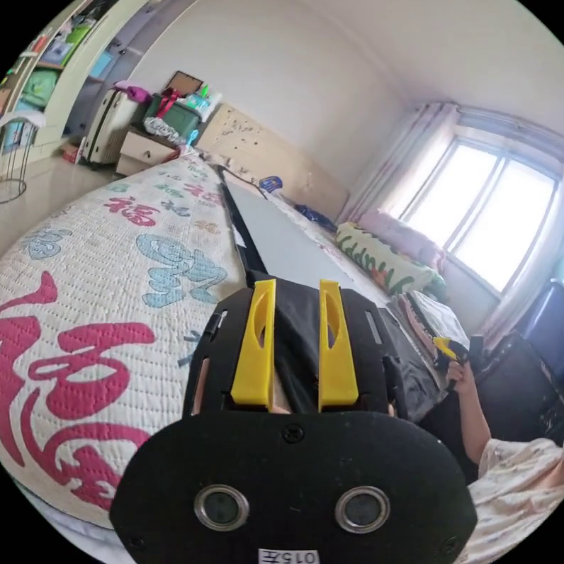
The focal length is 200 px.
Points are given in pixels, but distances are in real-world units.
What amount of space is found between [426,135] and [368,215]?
1693mm

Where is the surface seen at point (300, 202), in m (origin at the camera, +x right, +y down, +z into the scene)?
(0.254, -1.175, 2.795)

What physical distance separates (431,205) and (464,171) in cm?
75.2

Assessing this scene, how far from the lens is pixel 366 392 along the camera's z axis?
0.197 feet

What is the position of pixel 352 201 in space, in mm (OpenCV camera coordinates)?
(1078, -1249, 2814)

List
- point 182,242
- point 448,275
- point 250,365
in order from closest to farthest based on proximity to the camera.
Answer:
point 250,365 → point 182,242 → point 448,275

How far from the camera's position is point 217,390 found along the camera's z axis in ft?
0.212

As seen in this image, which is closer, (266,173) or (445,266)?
(445,266)

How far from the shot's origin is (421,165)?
6.564 ft

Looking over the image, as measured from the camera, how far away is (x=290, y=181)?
2.600 meters

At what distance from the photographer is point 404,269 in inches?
51.46

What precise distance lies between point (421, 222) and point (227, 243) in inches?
108.76

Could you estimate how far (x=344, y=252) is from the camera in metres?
1.843

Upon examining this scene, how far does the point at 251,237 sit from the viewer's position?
2.070 feet

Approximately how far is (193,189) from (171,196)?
26.1cm

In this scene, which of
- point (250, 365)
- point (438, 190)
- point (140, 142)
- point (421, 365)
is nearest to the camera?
point (250, 365)

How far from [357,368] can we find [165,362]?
0.203 metres

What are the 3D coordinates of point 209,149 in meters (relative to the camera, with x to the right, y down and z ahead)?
(-0.896, -1.557, 1.992)

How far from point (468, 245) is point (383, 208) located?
1.166 metres

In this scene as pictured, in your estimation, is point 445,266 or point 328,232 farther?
point 328,232

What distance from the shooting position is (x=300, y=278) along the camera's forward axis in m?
0.576

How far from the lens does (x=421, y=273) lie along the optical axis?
1222mm

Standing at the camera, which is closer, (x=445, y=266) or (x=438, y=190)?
(x=445, y=266)
